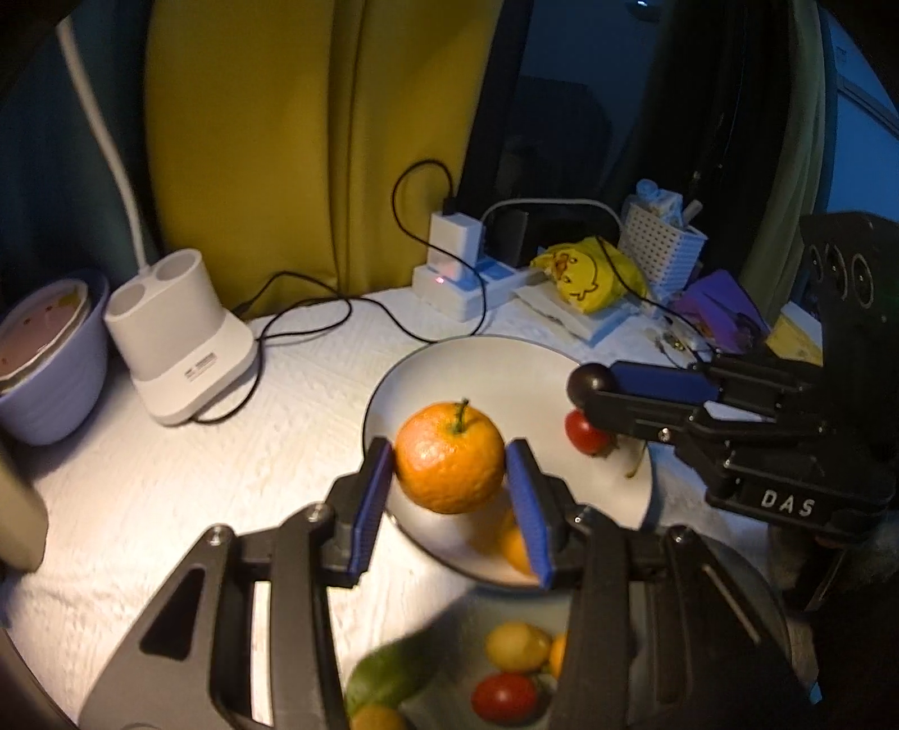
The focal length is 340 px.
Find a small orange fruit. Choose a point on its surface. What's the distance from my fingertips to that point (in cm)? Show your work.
Where the fingertips would meet: at (445, 453), depth ~ 13.1 cm
Small orange fruit: at (450, 450), depth ~ 11.0 cm
Ahead = object depth - fingertip depth = 11.0 - 13.1 = -2.1 cm
Right of the fingertips ~ 0.2 cm
Down from the fingertips ~ -0.7 cm
Straight-line distance = sqrt(ahead**2 + right**2 + down**2) = sqrt((-2.1)**2 + 0.2**2 + (-0.7)**2) = 2.2 cm
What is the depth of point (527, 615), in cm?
13.3
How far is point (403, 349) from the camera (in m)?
0.276
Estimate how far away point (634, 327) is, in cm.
35.4
